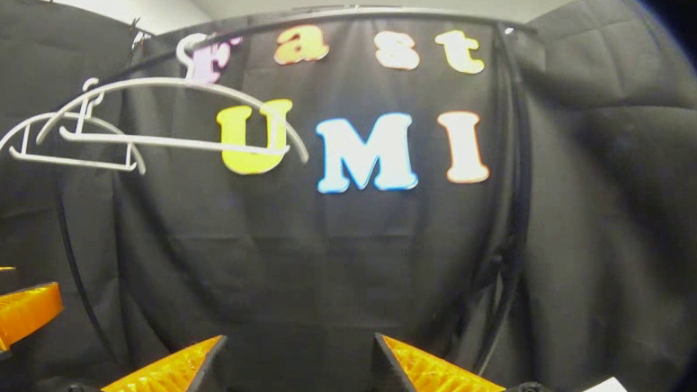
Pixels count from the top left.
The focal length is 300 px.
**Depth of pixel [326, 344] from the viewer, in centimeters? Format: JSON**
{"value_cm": 89.7}

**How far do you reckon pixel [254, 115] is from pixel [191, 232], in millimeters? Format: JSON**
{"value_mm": 553}

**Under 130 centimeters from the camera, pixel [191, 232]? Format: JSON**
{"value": true}

